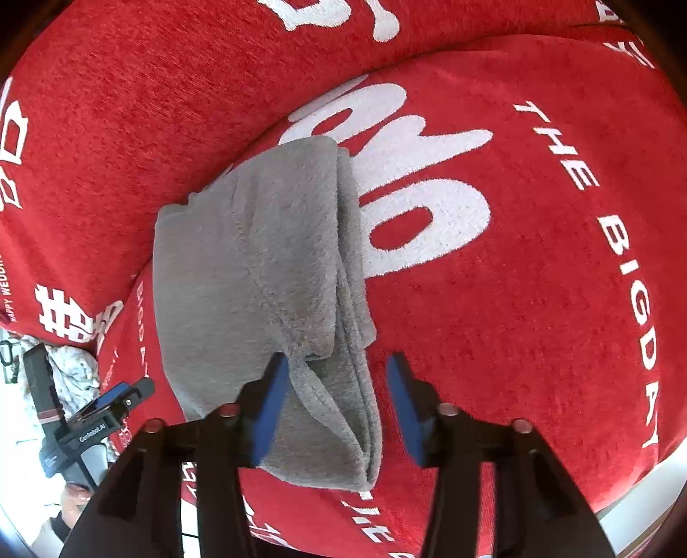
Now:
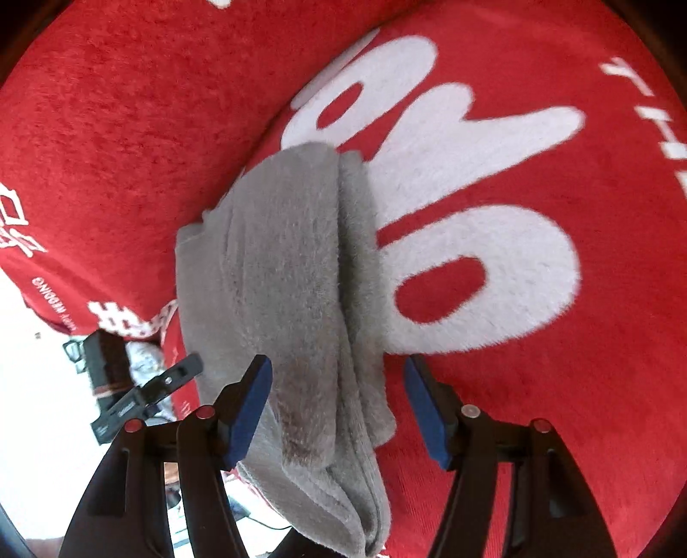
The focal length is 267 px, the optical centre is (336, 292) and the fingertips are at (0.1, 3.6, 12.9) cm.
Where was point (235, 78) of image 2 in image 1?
[268, 84]
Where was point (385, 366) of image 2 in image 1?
[366, 290]
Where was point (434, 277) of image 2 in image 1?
[398, 220]
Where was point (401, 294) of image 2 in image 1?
[374, 234]
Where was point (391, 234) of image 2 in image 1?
[368, 198]
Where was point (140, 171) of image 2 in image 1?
[161, 134]
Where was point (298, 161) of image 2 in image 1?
[311, 146]
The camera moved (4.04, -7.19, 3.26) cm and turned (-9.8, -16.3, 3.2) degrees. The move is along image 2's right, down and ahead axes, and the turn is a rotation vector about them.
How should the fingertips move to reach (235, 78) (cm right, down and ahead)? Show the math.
Match in image 1: (268, 84)
Lens distortion: noticeable, but triangulation still works here
Corrected for the turn = (268, 84) rotated by (9.8, 16.3, -3.2) degrees = (327, 13)
Disparity in x = 327 - 235 = 92 px
Pixels from centre = 327 - 336 = -9 px
Depth = (focal length * move right - pixels from centre * move ahead) / disparity = (267 * 4.04 - (-9) * 3.26) / 92 = (1078.68 - (-29.34)) / 92 = 1108.02 / 92 = 12.0 cm
Right of the camera ~ -6.5 cm
Down from the camera ~ -13.8 cm
Offset = (right, down, depth) - fingertips = (-6.5, -13.8, 12.0) - (0.1, 3.6, 12.9) = (-6.6, -17.4, -0.9) cm
Between the fingers? no
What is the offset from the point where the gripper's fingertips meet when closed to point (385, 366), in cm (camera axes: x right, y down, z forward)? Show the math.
Match in image 1: (366, 290)
Lens distortion: small
Corrected for the turn = (366, 290) rotated by (9.8, 16.3, -3.2) degrees = (448, 237)
Disparity in y = 237 - 366 = -129 px
Pixels from centre = 237 - 292 = -55 px
Depth = (focal length * move down - pixels from centre * move ahead) / disparity = (267 * (-7.19) - (-55) * 3.26) / (-129) = (-1919.73 - (-179.3)) / (-129) = -1740.43 / (-129) = 13.5 cm
Right of the camera ~ 2.6 cm
Down from the camera ~ 3.9 cm
Offset = (right, down, depth) - fingertips = (2.6, 3.9, 13.5) - (0.1, 3.6, 12.9) = (2.5, 0.3, 0.6) cm
Between the fingers? maybe
